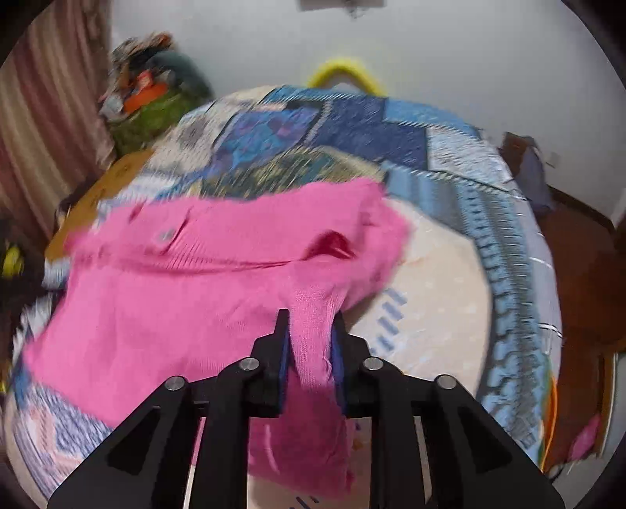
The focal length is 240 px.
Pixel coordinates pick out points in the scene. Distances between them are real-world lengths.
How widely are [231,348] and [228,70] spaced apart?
1.581 metres

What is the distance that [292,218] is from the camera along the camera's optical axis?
0.136m

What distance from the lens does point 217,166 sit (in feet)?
1.268

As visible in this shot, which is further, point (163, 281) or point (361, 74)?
point (361, 74)

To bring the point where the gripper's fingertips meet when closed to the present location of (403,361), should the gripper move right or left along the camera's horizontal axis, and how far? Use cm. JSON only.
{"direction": "right", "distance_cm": 5.3}

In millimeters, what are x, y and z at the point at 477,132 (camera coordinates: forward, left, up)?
(337, -339, 252)

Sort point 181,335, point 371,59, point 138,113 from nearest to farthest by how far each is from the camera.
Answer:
1. point 181,335
2. point 371,59
3. point 138,113

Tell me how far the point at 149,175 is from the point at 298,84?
1.035 meters

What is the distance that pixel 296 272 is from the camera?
0.391 ft

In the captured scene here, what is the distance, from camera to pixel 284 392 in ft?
0.228

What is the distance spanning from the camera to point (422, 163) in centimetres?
29.0

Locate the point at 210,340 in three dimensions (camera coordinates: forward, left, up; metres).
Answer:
(0.114, 0.050, -0.042)

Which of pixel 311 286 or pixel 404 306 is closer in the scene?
pixel 311 286

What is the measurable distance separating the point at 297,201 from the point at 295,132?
1.076ft

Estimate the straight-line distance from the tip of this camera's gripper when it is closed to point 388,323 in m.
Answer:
0.048

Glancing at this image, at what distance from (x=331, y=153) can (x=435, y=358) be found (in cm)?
23.2

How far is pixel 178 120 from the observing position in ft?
3.915

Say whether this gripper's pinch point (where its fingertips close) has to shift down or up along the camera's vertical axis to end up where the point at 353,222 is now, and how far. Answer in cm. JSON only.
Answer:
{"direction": "up", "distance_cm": 5.6}

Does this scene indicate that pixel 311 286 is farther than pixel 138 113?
No

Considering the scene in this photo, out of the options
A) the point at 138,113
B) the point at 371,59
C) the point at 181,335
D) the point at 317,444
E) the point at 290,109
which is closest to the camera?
the point at 317,444

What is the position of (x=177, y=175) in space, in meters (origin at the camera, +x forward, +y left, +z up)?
(0.447, 0.277, 0.181)

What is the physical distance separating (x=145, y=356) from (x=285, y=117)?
0.480 metres

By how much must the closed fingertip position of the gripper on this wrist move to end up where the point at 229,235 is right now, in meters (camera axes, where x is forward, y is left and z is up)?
(0.011, 0.047, 0.051)

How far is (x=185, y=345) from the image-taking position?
4.52 inches

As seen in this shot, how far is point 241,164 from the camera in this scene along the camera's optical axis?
1.216 ft

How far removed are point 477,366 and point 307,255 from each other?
0.381 feet

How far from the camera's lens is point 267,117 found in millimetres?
445
